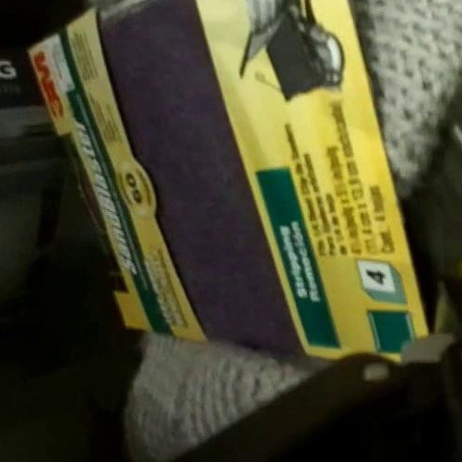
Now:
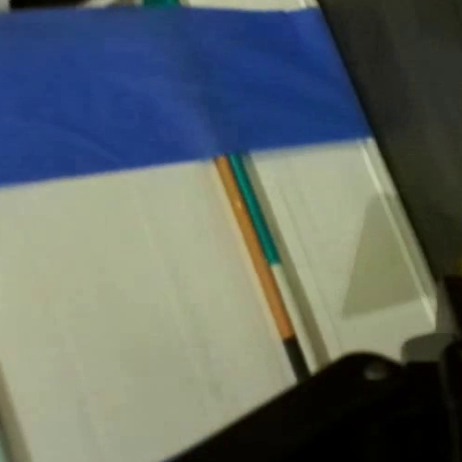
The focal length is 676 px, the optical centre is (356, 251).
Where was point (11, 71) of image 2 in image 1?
out of view
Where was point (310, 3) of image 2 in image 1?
hidden
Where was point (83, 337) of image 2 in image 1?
out of view
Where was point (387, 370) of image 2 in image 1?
on the gripper
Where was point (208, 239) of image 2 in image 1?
out of view
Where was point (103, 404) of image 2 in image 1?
out of view
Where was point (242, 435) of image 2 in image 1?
on the gripper
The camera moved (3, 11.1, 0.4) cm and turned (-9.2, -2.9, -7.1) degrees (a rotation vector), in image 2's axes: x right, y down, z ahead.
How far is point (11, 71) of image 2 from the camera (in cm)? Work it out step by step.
Same point in image 1: out of view, so can't triangulate
Estimated depth ≈ 17.2 cm
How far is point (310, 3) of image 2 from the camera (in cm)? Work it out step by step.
Same point in image 1: hidden, so can't triangulate
Estimated depth ≈ 22.2 cm
